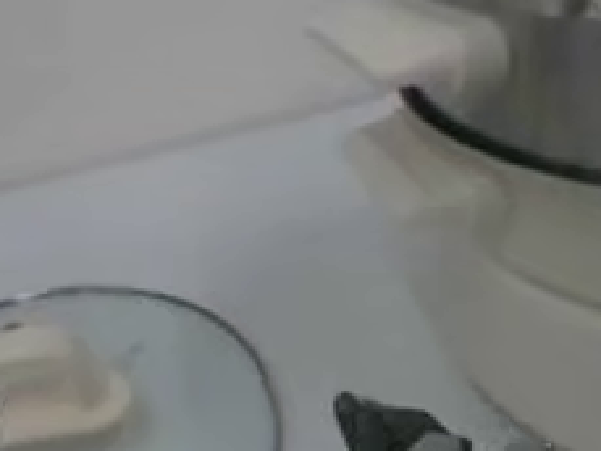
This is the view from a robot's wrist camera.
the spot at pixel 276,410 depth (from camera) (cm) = 44.1
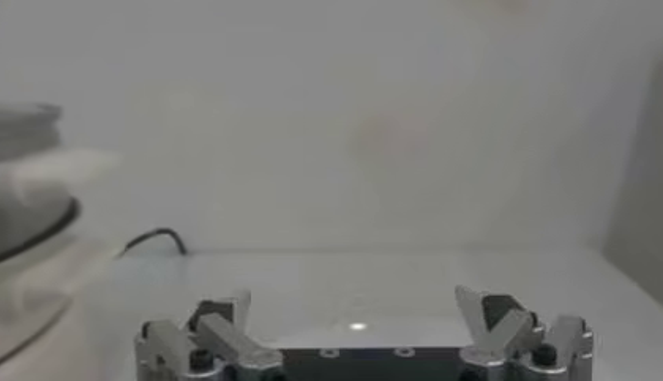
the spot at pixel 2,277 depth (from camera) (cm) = 27.5
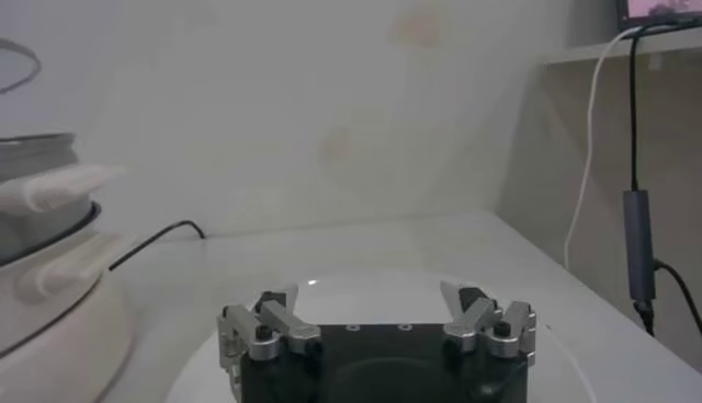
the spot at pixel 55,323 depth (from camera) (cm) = 26.5
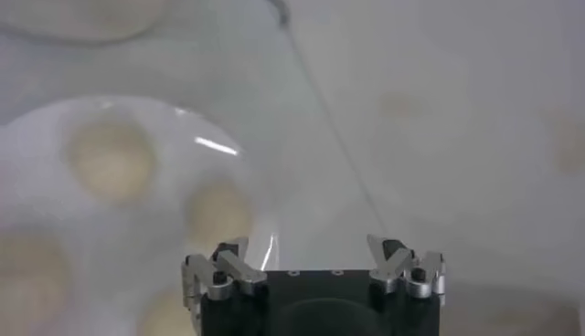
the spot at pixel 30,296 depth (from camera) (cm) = 25.1
